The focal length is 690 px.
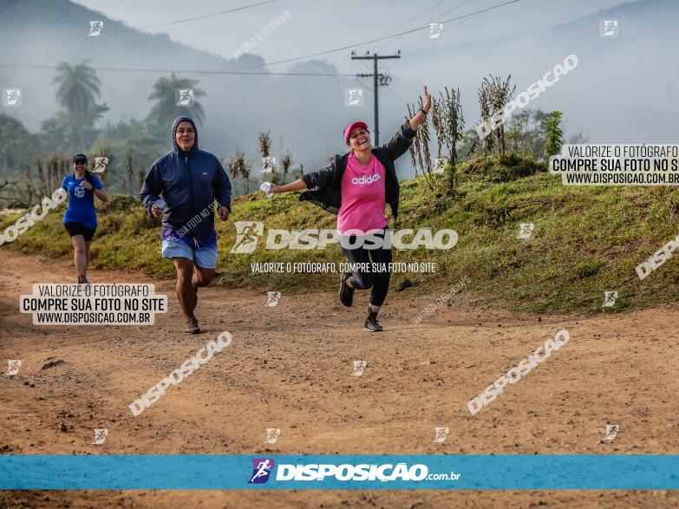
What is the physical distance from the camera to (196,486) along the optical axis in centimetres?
356

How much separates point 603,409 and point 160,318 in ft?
20.7

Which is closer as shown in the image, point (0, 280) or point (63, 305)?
point (63, 305)

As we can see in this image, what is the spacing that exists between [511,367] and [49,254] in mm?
14469

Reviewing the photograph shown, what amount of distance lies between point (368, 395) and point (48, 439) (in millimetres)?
2143

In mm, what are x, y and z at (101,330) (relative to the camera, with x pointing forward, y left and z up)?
(8460, 2873, -923)

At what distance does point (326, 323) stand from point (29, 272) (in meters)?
8.78

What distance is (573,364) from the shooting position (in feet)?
18.2

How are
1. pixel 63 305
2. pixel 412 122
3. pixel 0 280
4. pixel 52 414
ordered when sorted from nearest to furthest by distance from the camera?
pixel 52 414 < pixel 412 122 < pixel 63 305 < pixel 0 280

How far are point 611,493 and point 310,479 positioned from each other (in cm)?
150

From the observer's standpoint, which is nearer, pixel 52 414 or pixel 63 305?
pixel 52 414

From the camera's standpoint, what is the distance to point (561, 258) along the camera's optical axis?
9.59m

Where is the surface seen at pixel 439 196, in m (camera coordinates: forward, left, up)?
(13.70, -1.97, 1.15)

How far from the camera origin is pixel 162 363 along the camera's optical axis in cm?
636

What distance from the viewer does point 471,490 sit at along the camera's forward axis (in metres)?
3.40

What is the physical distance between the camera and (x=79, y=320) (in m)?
9.24

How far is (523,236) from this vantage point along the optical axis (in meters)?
10.8

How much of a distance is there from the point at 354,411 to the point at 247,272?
26.6ft

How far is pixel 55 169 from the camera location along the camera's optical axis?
28275 mm

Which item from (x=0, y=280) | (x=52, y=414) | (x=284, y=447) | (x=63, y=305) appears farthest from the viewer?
(x=0, y=280)

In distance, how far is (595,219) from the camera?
1036cm

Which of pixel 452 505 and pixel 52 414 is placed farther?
pixel 52 414

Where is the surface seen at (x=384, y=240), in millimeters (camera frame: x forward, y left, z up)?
(7390, -481, 148)
